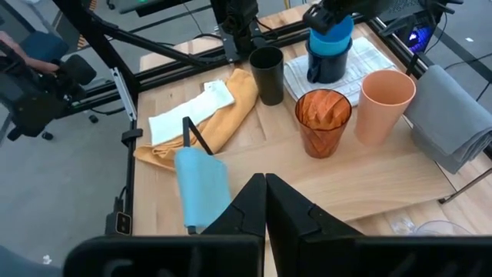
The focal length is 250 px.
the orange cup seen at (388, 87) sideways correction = Right 23.3 centimeters.
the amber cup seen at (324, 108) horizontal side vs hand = Right.
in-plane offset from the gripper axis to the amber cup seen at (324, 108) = Right 13.4 centimeters; down 4.8 centimeters.
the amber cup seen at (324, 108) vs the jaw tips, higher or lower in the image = Higher.
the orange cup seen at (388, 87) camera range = 41.6 centimeters.
